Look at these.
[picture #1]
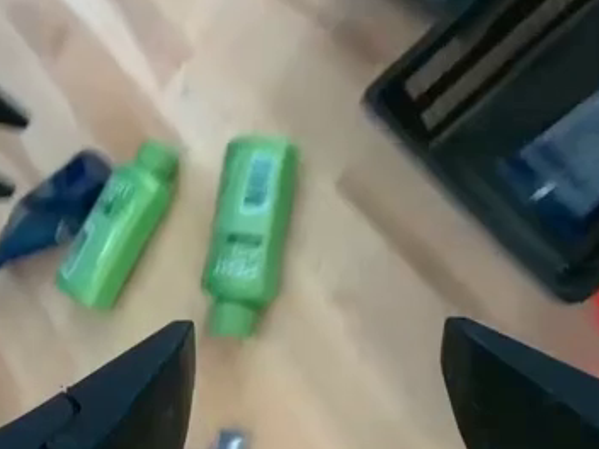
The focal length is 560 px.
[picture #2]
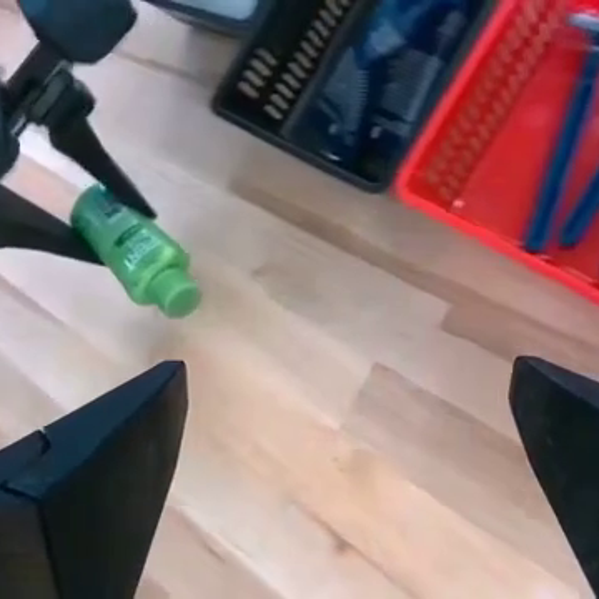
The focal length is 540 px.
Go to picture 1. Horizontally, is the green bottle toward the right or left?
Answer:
left
